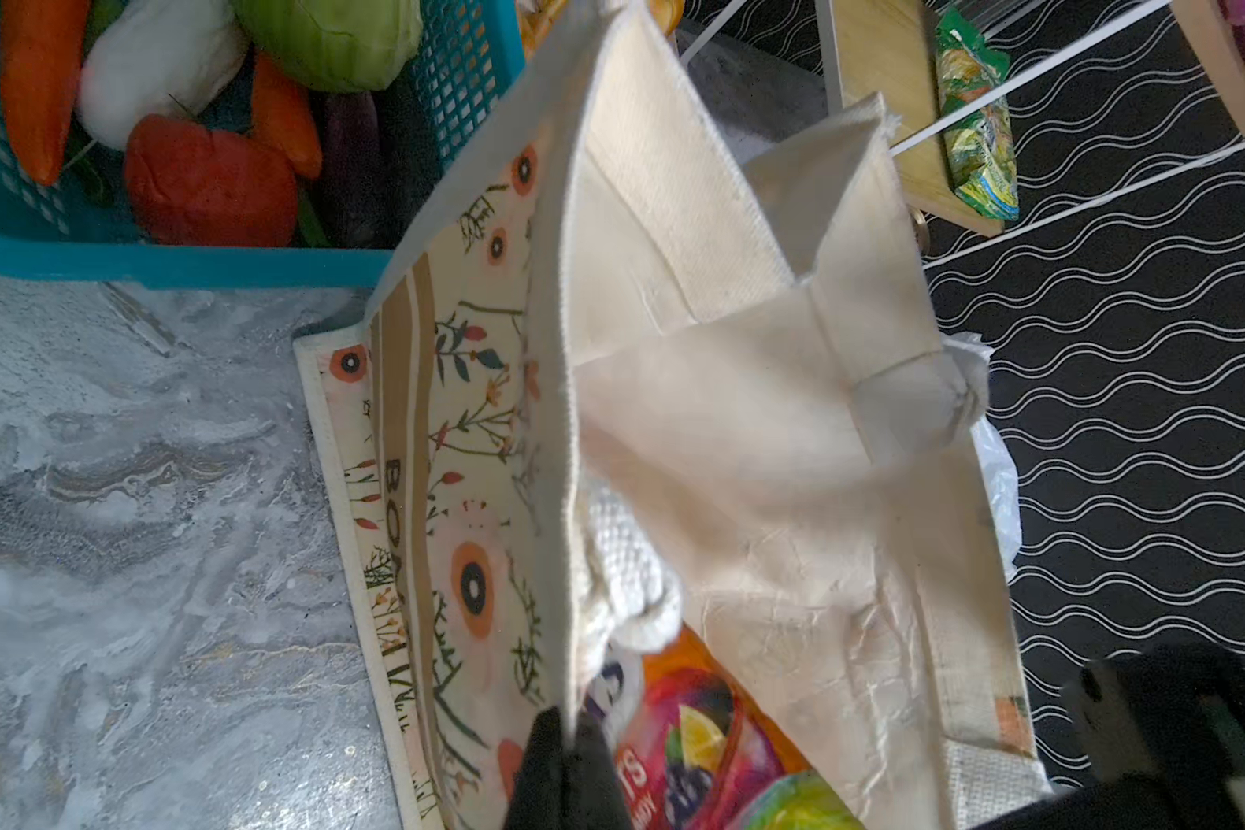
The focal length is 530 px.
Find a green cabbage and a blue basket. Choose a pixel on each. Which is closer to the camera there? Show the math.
Green cabbage: pixel (342, 44), depth ≈ 27.1 cm
Blue basket: pixel (22, 218), depth ≈ 21.8 cm
Depths: 21.8 < 27.1
Closer: blue basket
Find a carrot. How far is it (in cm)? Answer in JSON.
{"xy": [27, 53], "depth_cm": 23.1}
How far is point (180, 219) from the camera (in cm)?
25.2
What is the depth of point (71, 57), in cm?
24.3
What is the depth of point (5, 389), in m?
0.257
